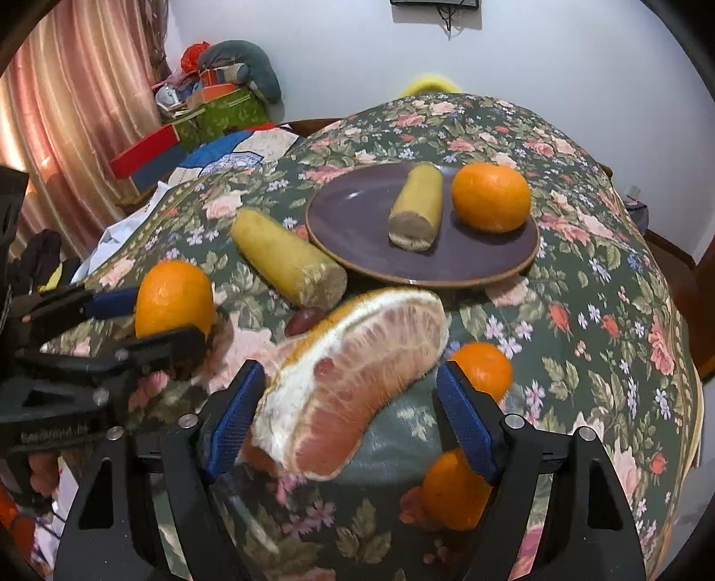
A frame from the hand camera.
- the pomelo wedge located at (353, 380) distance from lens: 11.3 cm
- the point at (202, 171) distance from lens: 73.7 cm
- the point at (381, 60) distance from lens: 98.4 cm
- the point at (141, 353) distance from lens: 9.7 cm
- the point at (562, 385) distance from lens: 11.5 cm
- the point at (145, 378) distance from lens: 13.6 cm
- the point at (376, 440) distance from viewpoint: 11.6 cm
